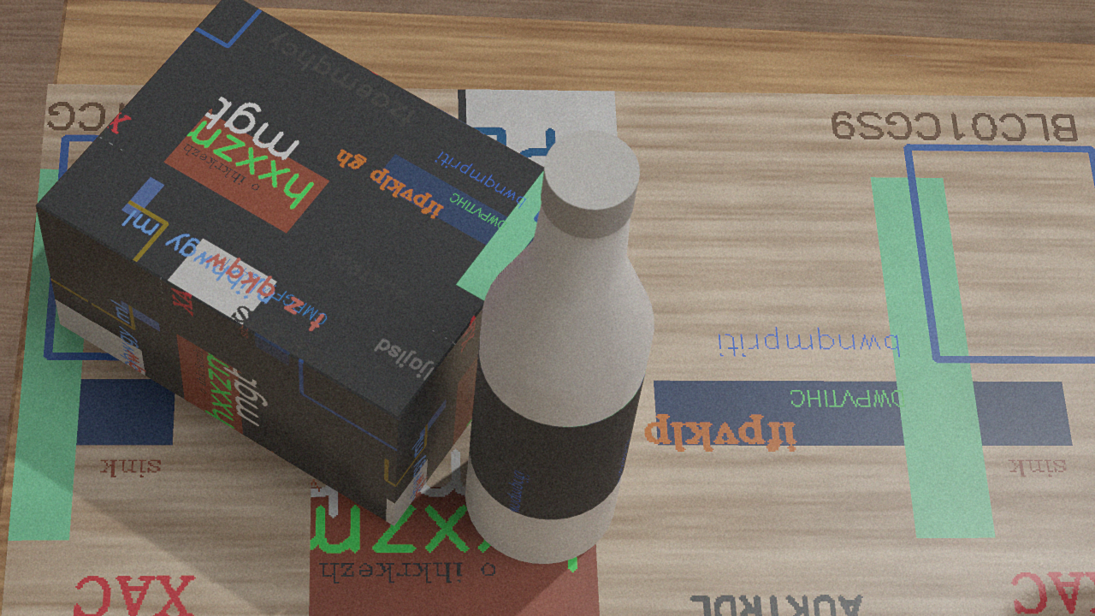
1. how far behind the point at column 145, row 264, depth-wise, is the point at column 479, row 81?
16.5 centimetres
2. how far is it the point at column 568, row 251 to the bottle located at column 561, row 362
5.3 centimetres
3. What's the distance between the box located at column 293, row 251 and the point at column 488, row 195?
7.8 centimetres
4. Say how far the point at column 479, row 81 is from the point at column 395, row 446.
22.9 centimetres
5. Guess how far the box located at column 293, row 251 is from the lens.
88.1 centimetres
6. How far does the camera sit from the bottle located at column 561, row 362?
79.5 centimetres
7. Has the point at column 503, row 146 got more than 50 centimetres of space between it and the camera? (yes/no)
Yes
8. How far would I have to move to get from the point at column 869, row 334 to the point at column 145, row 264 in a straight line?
30.6 centimetres
